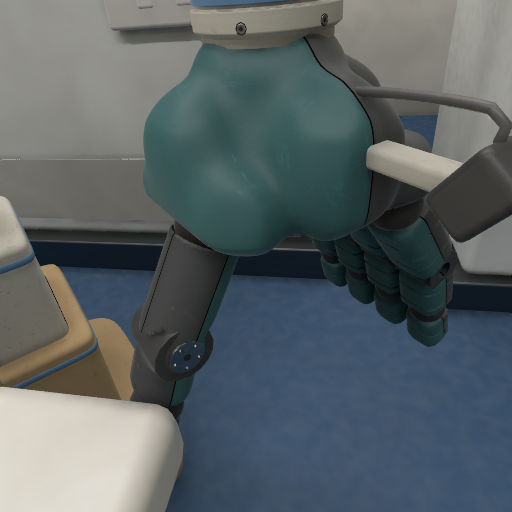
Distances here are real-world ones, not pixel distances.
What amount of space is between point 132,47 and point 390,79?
242.9 centimetres

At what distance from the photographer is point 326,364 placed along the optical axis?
126.7 centimetres

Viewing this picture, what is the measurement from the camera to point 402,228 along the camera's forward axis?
0.191 metres

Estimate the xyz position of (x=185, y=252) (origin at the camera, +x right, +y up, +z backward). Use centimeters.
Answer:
(-3.1, 0.2, -17.9)

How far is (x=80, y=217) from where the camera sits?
67.70 inches

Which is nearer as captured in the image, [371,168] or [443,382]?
[371,168]

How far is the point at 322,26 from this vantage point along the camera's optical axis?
0.480 feet

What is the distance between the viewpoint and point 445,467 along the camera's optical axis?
3.224 feet

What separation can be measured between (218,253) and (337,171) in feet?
0.219

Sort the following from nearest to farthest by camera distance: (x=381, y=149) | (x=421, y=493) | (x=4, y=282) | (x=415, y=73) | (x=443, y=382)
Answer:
(x=381, y=149), (x=4, y=282), (x=421, y=493), (x=443, y=382), (x=415, y=73)

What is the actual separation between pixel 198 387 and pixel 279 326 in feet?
1.149

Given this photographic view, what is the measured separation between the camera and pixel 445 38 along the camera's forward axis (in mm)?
2933

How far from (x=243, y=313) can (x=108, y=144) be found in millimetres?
797

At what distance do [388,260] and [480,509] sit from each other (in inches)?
37.50

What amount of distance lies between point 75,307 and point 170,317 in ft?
2.416

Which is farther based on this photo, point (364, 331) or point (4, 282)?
point (364, 331)

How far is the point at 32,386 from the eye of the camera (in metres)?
0.734

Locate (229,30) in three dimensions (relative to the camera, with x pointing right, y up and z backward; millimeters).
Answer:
(-9, 79, -143)

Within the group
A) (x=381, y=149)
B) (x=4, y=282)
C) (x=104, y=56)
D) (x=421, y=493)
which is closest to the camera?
(x=381, y=149)

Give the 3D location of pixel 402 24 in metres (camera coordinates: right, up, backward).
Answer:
(1.048, 1.656, -2.931)

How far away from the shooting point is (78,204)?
168.3 cm

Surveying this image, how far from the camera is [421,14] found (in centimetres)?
287.8
